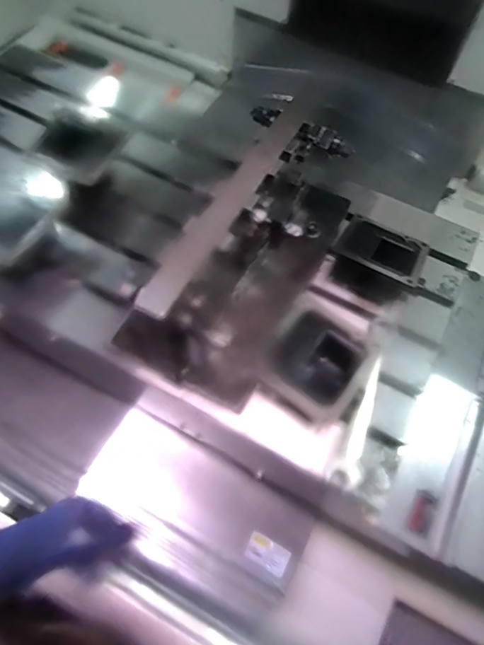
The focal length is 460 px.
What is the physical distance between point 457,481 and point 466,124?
127.3 cm

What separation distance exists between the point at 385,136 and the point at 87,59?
135.4cm

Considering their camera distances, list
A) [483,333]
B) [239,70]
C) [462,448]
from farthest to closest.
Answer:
[239,70]
[483,333]
[462,448]

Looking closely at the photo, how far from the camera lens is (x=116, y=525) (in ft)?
1.693

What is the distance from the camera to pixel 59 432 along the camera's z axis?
3.440ft

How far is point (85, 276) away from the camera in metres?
0.836

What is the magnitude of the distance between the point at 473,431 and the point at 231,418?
0.439 metres

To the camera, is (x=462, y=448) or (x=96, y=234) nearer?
(x=462, y=448)

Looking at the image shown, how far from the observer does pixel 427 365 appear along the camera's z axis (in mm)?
786

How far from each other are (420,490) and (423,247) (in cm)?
43.2

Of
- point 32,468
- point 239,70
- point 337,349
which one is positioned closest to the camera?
point 337,349

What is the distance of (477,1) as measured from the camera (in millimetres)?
1313

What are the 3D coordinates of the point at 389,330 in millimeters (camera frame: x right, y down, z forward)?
(261, 14, 805)

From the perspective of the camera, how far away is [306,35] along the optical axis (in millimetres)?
1590

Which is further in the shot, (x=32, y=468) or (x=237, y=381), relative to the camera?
(x=32, y=468)

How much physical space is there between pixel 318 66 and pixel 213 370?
4.530 feet

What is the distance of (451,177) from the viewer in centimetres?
162.6

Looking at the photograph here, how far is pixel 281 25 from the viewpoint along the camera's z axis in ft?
5.209

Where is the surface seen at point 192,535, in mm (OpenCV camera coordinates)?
(-110, 472, 1008)

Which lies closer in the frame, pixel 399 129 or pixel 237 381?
pixel 237 381

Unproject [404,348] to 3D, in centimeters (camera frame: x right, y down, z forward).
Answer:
(28.4, 4.5, 79.6)

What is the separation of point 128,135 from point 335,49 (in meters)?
1.041

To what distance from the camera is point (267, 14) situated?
5.245 ft
